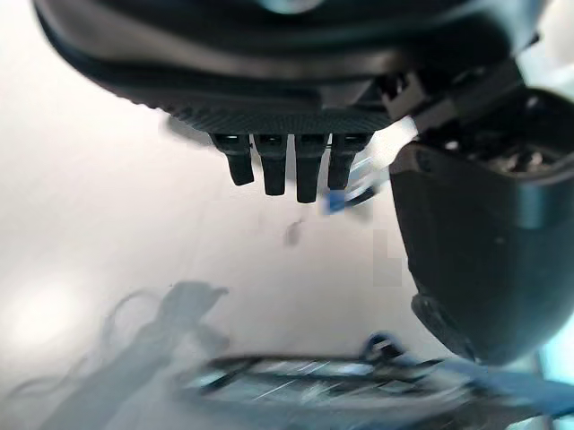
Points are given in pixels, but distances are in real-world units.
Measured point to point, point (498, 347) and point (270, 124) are 8 centimeters apart.
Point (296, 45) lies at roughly 4 centimeters from the camera.
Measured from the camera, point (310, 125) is 8 centimeters away.
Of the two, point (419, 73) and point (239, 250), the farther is point (239, 250).
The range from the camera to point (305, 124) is 7 centimeters.
